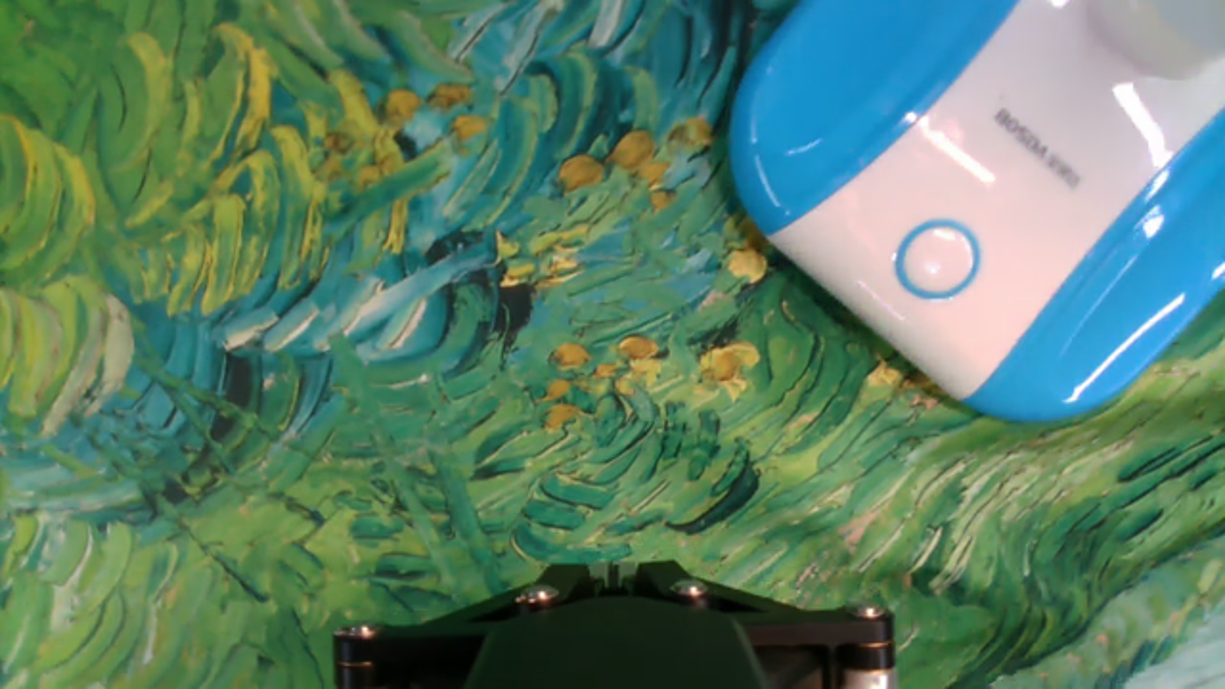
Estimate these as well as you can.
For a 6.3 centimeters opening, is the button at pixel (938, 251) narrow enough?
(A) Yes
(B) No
(A) Yes
